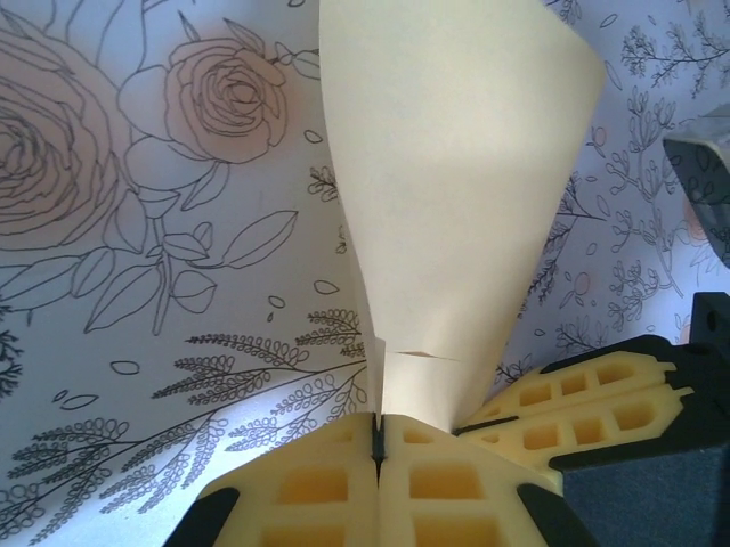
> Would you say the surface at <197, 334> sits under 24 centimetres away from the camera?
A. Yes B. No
A
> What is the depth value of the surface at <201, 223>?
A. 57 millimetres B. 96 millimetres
B
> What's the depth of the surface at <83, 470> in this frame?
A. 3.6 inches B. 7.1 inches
A
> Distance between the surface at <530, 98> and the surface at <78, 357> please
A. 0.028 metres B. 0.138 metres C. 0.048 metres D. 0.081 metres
B
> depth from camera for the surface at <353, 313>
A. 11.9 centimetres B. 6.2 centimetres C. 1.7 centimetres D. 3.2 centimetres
A
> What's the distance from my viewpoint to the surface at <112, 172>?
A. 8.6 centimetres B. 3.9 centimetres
A
